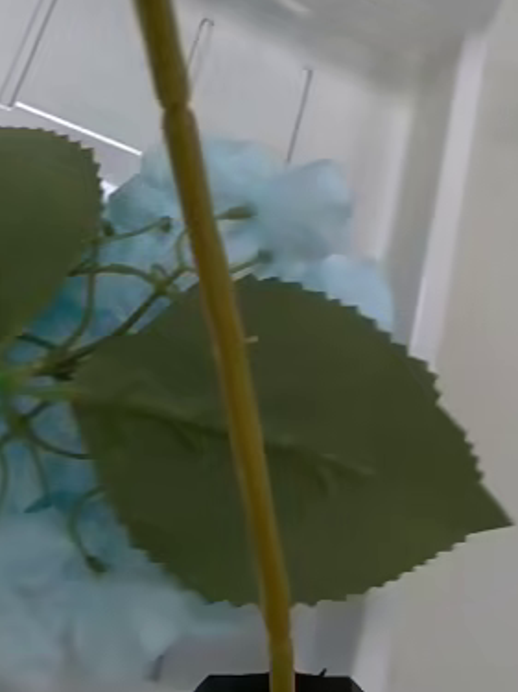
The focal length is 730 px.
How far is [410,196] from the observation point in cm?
30.7

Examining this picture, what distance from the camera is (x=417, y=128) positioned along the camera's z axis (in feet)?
1.06

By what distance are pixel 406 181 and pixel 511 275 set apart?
0.08 metres

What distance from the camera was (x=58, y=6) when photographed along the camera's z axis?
283 millimetres

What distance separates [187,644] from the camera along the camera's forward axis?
248mm

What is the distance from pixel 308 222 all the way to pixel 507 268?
0.15 meters

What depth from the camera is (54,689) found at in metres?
0.23

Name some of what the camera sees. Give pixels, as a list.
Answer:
- thin yellowish stem (196, 226)

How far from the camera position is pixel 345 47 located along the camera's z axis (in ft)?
1.07

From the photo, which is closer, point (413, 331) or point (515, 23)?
point (413, 331)

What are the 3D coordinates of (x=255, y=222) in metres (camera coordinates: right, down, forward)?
(-0.001, -0.041, 0.241)

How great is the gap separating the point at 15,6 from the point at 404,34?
0.545 feet

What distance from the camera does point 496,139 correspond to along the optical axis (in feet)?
1.19

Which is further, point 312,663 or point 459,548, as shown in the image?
point 459,548

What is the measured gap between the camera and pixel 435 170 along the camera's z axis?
29.8 cm

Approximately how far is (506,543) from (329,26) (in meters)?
0.24

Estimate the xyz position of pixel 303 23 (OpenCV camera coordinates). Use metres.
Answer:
(0.020, -0.146, 0.322)

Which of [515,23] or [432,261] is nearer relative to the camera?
[432,261]
